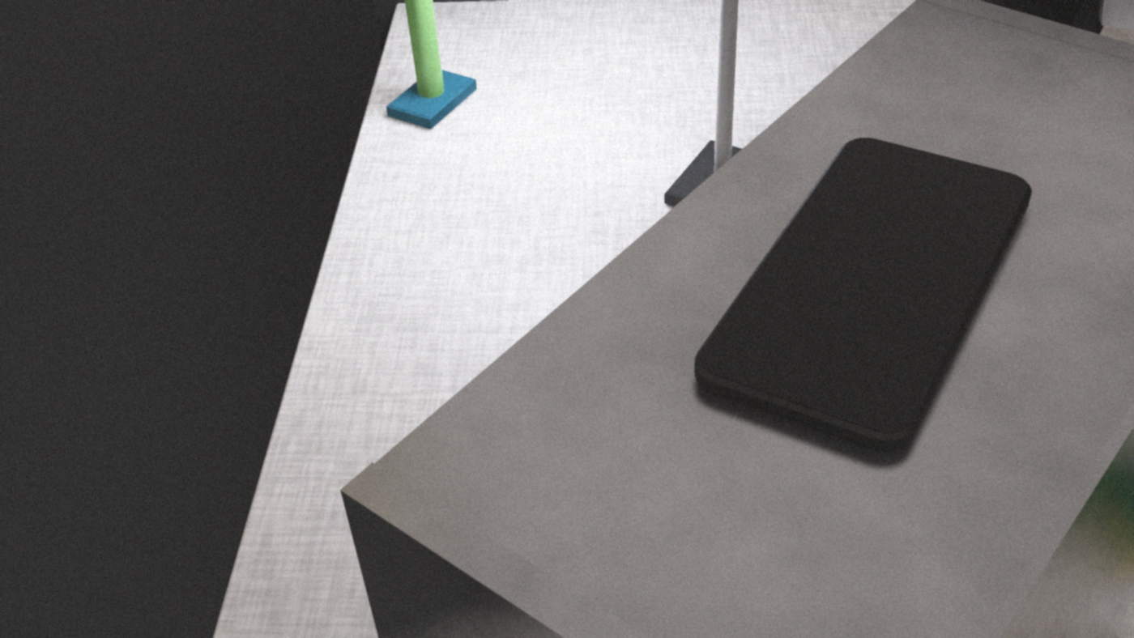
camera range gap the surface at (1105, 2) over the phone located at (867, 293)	70.6 centimeters
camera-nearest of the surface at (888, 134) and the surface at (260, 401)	the surface at (888, 134)
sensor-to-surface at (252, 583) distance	84.2 centimeters
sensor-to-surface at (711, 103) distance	124.7 centimeters
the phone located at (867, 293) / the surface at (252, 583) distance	54.1 centimeters
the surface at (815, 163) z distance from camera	51.3 centimeters
